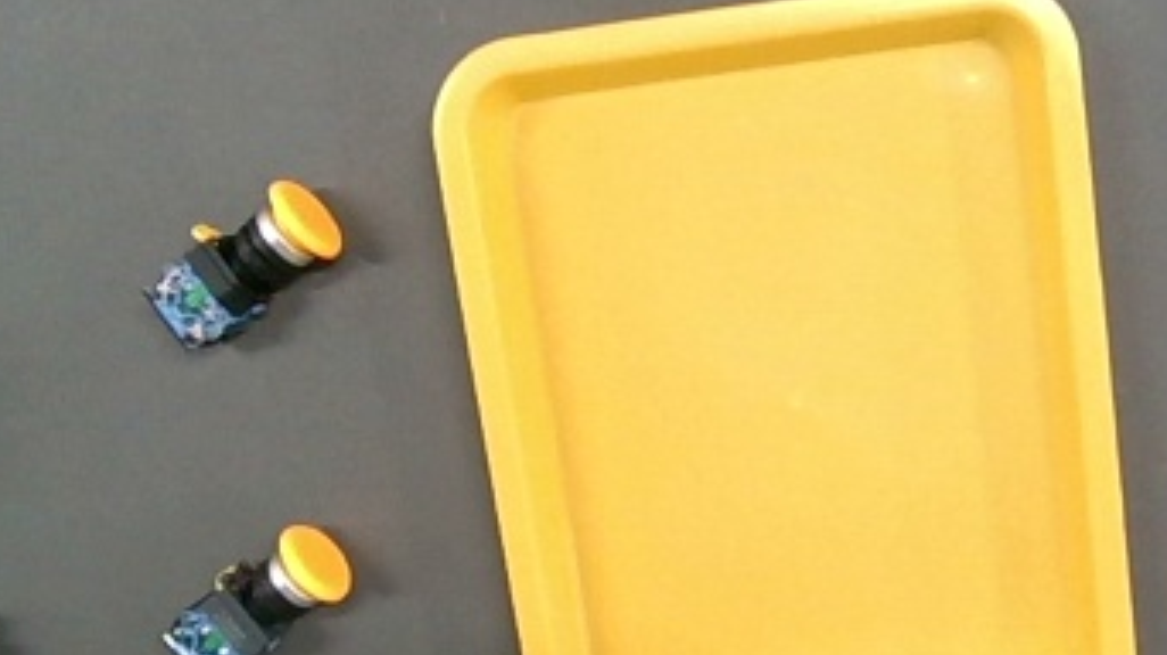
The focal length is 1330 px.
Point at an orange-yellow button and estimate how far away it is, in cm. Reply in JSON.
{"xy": [312, 557], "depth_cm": 58.2}
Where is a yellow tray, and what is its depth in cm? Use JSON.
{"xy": [783, 284], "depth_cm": 57.8}
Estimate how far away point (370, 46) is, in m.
0.57
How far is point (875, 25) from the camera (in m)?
0.55
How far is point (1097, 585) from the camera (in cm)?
57.7
